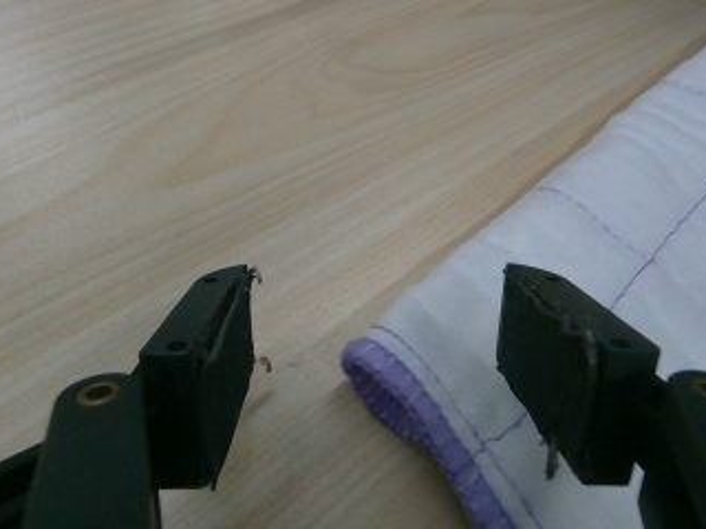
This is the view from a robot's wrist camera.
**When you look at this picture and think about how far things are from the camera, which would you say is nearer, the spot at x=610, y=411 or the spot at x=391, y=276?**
spot at x=610, y=411

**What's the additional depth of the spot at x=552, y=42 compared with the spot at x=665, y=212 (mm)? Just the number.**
56

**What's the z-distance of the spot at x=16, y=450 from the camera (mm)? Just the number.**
102

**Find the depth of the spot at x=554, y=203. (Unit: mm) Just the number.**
149

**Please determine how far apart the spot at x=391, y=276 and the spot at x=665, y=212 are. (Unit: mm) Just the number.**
96

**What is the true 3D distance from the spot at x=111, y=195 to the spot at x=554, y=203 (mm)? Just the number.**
134

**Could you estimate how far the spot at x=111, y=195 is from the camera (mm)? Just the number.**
140

